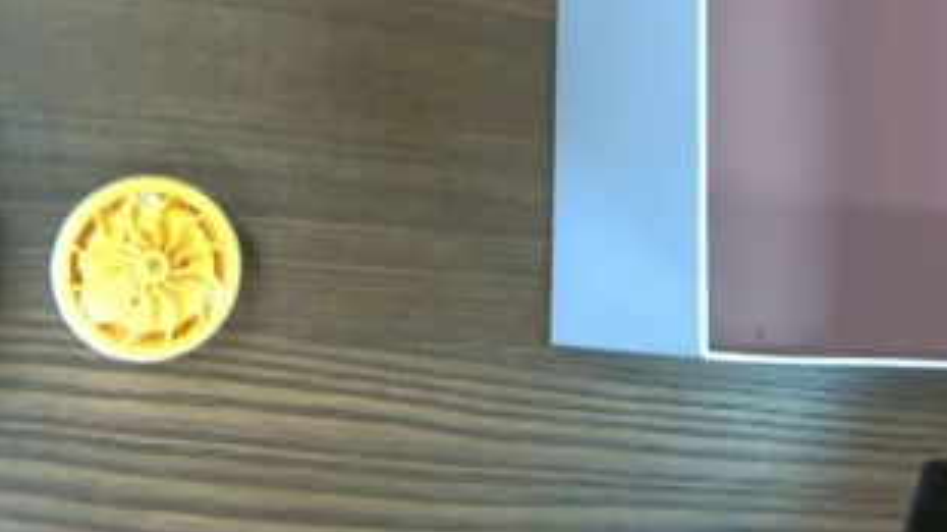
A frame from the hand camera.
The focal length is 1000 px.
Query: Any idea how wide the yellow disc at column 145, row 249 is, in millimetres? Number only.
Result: 50
